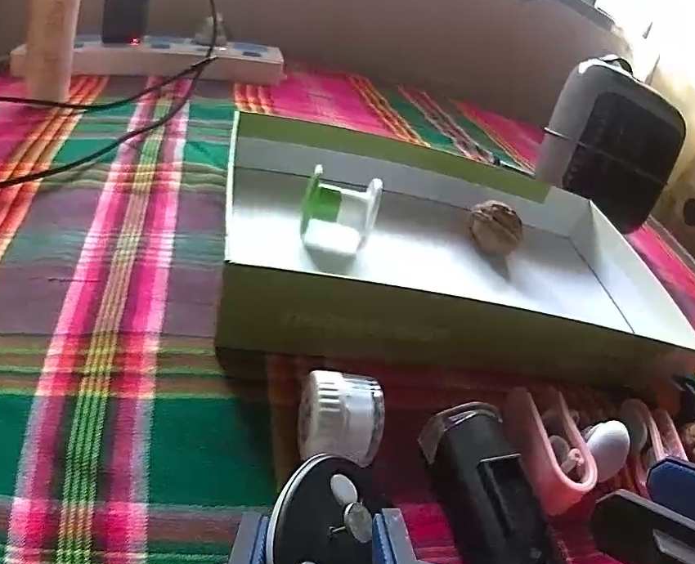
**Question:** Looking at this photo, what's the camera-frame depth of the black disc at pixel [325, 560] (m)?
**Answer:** Around 0.098 m.

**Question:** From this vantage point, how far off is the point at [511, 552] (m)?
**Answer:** About 0.113 m.

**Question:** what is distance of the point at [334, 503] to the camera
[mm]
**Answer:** Depth: 108 mm.

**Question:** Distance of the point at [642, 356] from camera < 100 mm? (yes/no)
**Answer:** No

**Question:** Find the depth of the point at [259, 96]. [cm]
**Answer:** That's 40.3 cm.

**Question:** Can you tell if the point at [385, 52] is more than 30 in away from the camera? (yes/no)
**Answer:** No

